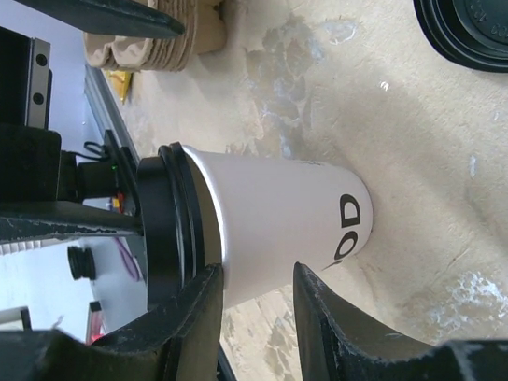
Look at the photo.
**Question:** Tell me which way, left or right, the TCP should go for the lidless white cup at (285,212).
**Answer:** right

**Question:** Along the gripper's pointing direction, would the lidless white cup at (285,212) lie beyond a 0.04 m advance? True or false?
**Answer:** false

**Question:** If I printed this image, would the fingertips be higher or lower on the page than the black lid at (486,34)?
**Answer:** lower

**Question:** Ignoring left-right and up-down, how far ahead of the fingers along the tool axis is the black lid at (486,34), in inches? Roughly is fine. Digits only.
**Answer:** 3

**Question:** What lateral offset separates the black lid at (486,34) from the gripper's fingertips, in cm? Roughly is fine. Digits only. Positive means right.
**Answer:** +9

